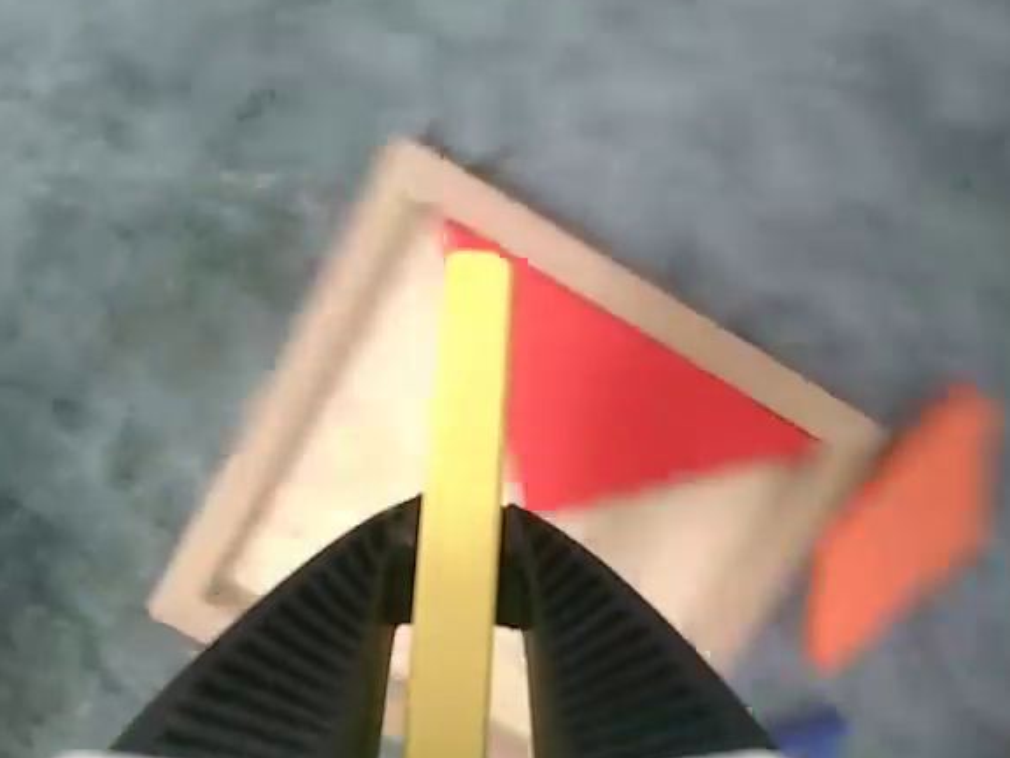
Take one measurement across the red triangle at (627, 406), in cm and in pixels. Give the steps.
Real size: about 4.2 cm
Opposite edges: (566, 508), (664, 345)
Apparent size = sqrt((664 - 566)^2 + (508 - 345)^2) = 190 px
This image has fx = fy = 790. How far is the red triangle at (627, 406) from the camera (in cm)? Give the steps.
Depth = focal length * real size / apparent size = 790 * 4.2 / 190 = 17.5 cm
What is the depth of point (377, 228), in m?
0.167
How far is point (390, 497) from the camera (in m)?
0.187
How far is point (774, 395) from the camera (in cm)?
17.5
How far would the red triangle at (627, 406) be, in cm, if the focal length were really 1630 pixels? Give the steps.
Depth = focal length * real size / apparent size = 1630 * 4.2 / 190 = 36.0 cm
